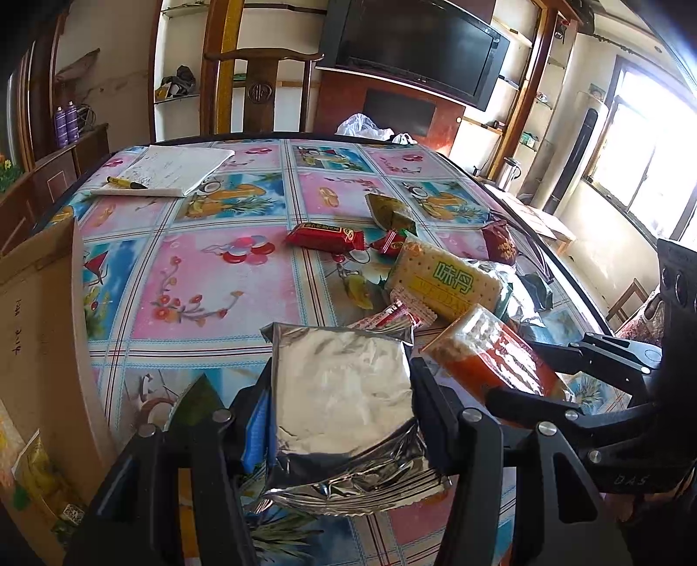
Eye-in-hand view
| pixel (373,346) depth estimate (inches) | 4.3 |
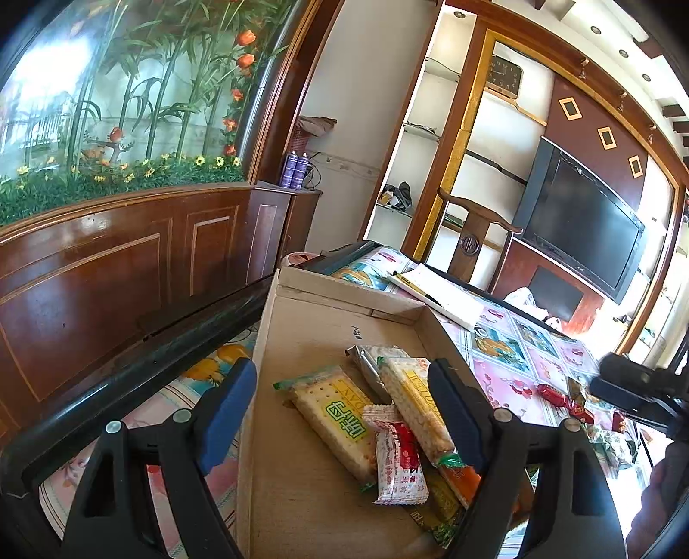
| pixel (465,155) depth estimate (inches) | 52.5 |
